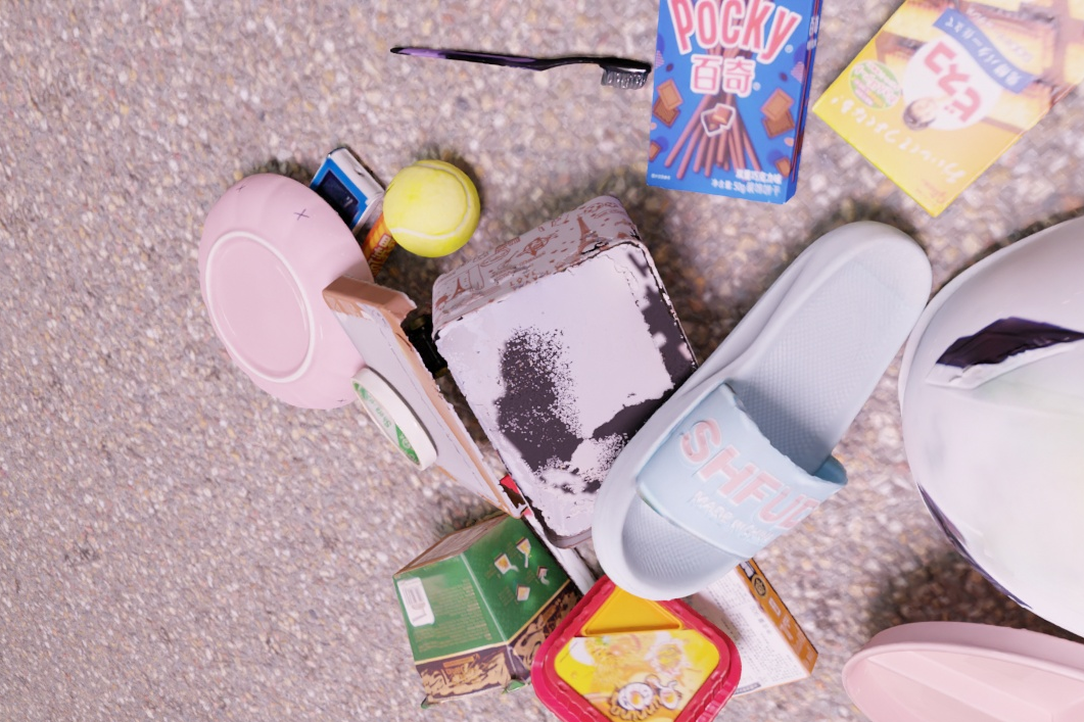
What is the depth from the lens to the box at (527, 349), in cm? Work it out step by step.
Edges: (624, 207), (453, 476)
Actual size across the view ≈ 20.2 cm
Size in the image = √((624 − 453)² + (476 − 207)²) = 319 px
Focal length ≈ 940 px
Distance = focal length × actual size ÷ size in the image = 940 × 20.2 ÷ 319 = 59.5 cm
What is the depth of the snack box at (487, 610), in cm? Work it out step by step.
Edges: (407, 630), (582, 590)
Actual size across the view ≈ 13.9 cm
Size in the image = √((582 − 407)² + (630 − 590)²) = 180 px
Distance = focal length × actual size ÷ size in the image = 940 × 13.9 ÷ 180 = 72.6 cm
